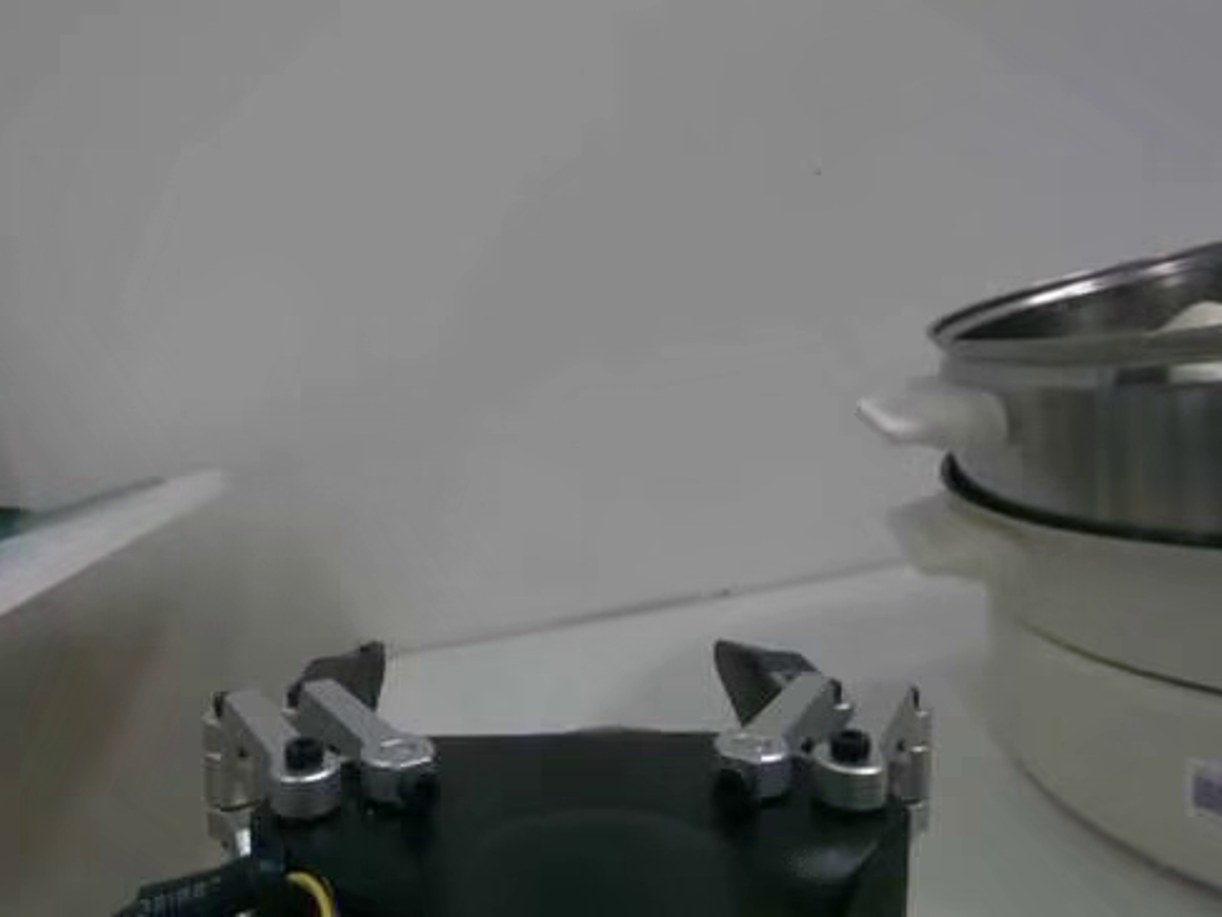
1. How far does the handle seen at (942, 417) extend at its longest?
A. 29 millimeters
B. 59 millimeters
B
2. For this image, determine the depth of the handle seen at (942, 417).
A. 342 millimeters
B. 558 millimeters
C. 1488 millimeters
D. 911 millimeters
A
